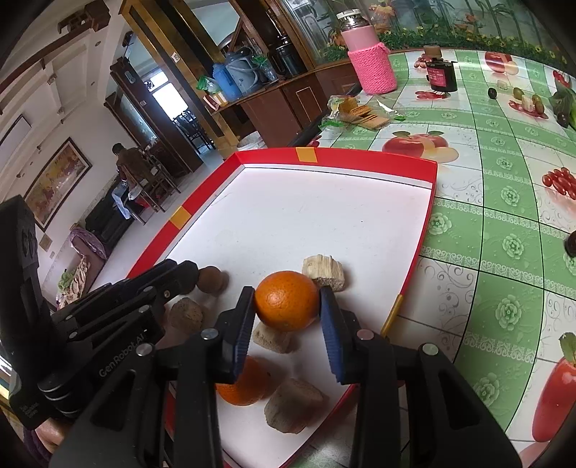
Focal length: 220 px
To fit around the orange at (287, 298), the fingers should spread 0.032 meters.
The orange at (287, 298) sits 0.103 meters from the camera.
